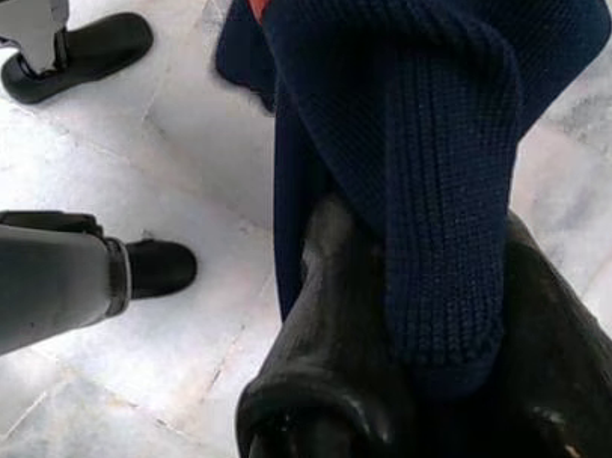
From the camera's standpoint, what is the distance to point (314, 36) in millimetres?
63

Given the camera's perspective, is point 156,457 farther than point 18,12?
Yes

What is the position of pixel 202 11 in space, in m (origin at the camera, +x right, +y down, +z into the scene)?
(-0.133, -0.283, 0.781)

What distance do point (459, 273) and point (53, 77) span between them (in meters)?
0.76

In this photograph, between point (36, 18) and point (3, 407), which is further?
point (3, 407)

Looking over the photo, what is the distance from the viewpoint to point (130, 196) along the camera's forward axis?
0.76m

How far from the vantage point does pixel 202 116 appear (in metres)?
0.77

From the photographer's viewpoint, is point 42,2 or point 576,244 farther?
point 576,244

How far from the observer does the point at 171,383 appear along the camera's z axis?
0.76m

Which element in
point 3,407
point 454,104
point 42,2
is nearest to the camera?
point 454,104

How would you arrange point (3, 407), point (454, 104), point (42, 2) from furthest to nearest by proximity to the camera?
point (3, 407), point (42, 2), point (454, 104)

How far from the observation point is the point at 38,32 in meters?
0.57

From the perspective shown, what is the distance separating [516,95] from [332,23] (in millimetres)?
20

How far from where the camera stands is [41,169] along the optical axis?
75.6 centimetres

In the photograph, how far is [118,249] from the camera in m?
0.45

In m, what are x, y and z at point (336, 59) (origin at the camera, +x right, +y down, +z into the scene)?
(0.003, -0.018, 0.063)

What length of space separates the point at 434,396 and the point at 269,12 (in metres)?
0.04

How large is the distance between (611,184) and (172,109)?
0.61 metres

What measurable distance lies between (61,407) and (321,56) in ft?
2.57

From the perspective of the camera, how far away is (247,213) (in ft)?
2.53

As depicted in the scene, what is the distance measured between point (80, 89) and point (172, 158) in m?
0.14

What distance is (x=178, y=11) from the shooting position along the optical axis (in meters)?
0.78

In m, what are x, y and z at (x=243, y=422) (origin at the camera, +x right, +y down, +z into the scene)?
(-0.006, 0.018, 0.060)
